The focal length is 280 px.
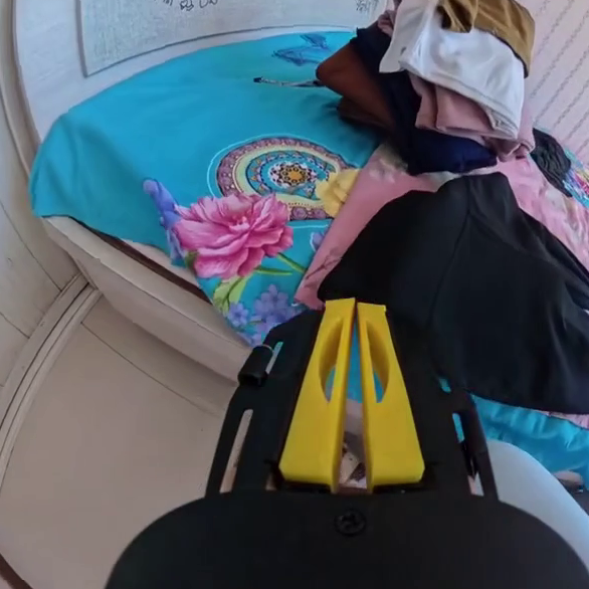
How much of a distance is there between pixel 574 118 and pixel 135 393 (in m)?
3.049

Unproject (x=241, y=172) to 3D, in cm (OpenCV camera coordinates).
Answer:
(-8.5, -18.1, 40.7)

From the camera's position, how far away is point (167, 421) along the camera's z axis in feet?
2.669

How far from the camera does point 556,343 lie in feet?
0.969

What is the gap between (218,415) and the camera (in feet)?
2.787

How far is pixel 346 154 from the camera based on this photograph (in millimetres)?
482

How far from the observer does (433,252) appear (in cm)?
31.0

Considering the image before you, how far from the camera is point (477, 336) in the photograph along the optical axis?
30.5cm

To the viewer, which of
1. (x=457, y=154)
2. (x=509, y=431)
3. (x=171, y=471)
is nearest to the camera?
(x=509, y=431)

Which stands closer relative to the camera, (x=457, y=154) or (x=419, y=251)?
(x=419, y=251)

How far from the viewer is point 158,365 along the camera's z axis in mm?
892

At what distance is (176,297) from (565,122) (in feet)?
8.685

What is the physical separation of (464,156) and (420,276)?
30.8 centimetres

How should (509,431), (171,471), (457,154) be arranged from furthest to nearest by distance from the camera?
(171,471)
(457,154)
(509,431)

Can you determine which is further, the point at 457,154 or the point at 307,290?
the point at 457,154

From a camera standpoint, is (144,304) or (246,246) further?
(144,304)

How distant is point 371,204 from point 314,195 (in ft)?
0.278

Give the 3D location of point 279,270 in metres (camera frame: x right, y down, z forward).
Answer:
(-0.018, -0.028, 0.335)

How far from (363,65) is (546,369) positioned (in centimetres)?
65.6

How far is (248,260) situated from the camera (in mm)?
339

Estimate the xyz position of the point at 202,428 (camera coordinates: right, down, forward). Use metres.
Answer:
(-0.305, 0.410, 0.826)

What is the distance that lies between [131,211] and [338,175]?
1.047 ft

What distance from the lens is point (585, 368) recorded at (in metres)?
0.295
